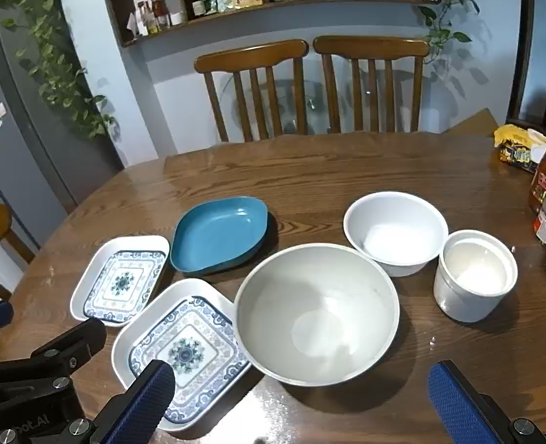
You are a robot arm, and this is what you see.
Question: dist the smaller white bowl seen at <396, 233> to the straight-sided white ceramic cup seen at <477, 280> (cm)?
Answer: 11.5

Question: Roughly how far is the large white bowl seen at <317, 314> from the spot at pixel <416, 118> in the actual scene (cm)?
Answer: 103.4

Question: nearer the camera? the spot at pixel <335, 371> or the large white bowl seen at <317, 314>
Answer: spot at pixel <335, 371>

